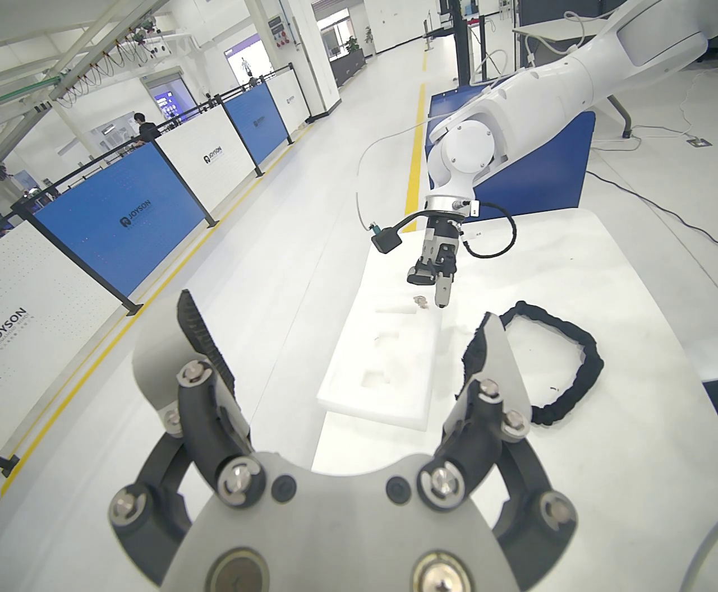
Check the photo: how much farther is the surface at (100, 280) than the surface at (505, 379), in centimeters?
Along the optical axis, the surface at (100, 280) lies beyond the surface at (505, 379) by 239 cm.

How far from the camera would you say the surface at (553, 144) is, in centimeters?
The camera depth at the surface at (553, 144) is 64 cm.

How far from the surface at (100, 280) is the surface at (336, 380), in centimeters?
The vector from the surface at (336, 380) to the surface at (100, 280) has a length of 307 cm.

